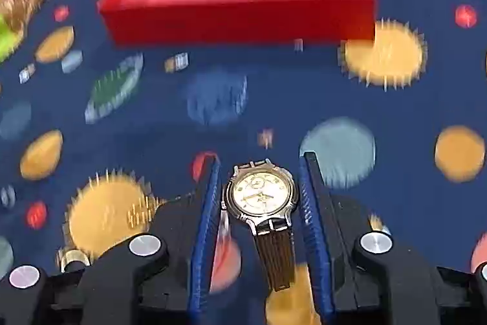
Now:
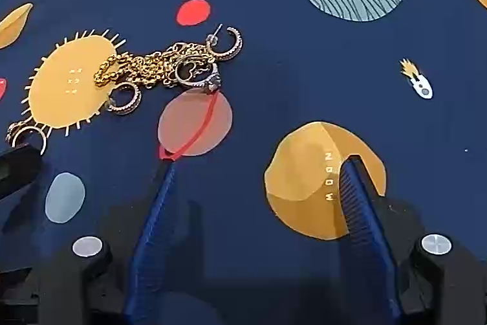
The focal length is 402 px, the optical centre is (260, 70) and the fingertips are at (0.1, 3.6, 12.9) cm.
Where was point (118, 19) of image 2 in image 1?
[141, 161]
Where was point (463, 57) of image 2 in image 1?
[419, 214]
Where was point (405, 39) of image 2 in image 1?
[374, 201]
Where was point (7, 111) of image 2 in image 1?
[51, 236]
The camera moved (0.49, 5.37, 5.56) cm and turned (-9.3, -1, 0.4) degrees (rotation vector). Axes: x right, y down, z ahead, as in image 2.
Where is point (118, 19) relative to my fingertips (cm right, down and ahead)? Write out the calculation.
Match in image 1: (141, 161)
Lens distortion: too large to triangulate
Estimated depth ~ 22.5 cm
Right of the camera ~ -8.4 cm
Down from the camera ~ -3.0 cm
From the fingertips = (right, down, depth) - fingertips = (-8.4, -3.0, 22.5) - (0.1, 3.6, 12.9) = (-8.5, -6.6, 9.6) cm
Between the fingers? no
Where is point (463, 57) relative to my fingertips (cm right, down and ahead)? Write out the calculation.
Match in image 1: (419, 214)
Lens distortion: too large to triangulate
Estimated depth ~ 16.4 cm
Right of the camera ~ 9.1 cm
Down from the camera ~ -0.6 cm
From the fingertips = (right, down, depth) - fingertips = (9.1, -0.6, 16.4) - (0.1, 3.6, 12.9) = (9.0, -4.2, 3.5) cm
Between the fingers? no
